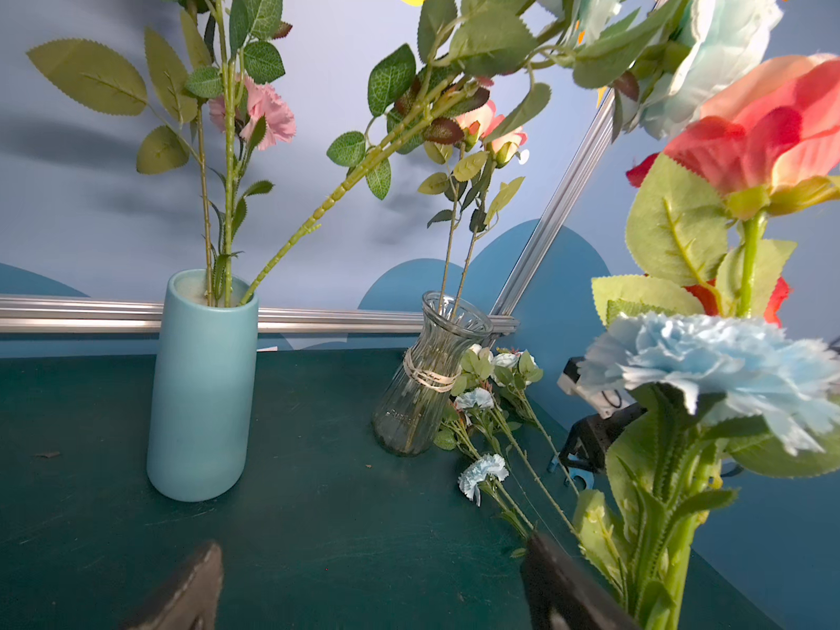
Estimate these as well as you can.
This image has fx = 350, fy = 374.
<question>How far does the TCP still need to travel forward to reach the level of the turquoise vase?
Options: 7.2 inches | 3.5 inches</question>
<answer>7.2 inches</answer>
<question>wrist camera: gripper needs up or down to point at the green stem at (754, 226)?
Options: down | up</question>
<answer>up</answer>
<question>What is the depth gap between the gripper fingertips and the green stem at (754, 226), along the approach direction only?
Options: 4.0 inches | 8.1 inches</question>
<answer>4.0 inches</answer>
